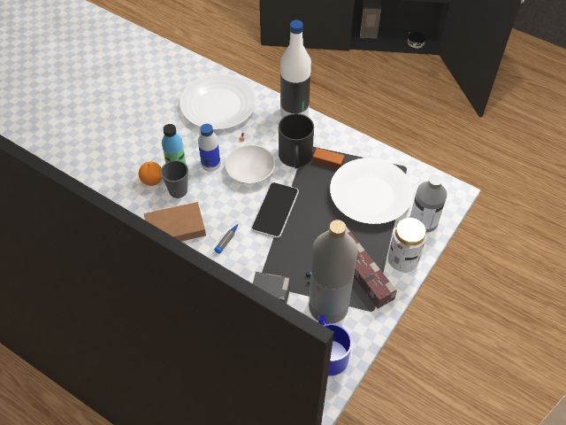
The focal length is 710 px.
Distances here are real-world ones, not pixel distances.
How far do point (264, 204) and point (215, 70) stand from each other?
49.6 cm

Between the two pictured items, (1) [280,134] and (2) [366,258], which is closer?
(2) [366,258]

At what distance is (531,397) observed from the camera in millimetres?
2437

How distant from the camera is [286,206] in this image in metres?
1.724

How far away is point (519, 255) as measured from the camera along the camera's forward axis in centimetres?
276.7

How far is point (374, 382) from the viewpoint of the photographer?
246.7 cm

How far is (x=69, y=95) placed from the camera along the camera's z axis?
195.0cm

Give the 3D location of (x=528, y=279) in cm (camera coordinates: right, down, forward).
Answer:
(93.0, 25.3, 270.5)

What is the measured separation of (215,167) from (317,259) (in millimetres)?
521

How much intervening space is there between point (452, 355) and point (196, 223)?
4.149ft

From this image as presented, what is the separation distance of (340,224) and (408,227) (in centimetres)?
27.7

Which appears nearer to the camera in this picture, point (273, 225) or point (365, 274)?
point (365, 274)

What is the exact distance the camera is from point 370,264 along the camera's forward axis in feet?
5.227

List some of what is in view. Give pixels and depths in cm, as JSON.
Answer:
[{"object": "bottle", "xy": [172, 144], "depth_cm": 169.2}]

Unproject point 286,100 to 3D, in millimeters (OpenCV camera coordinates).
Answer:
(8, -287, 1831)

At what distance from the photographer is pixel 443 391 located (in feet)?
8.028

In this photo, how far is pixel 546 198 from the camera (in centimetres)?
292.6

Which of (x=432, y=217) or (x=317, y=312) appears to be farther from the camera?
(x=432, y=217)
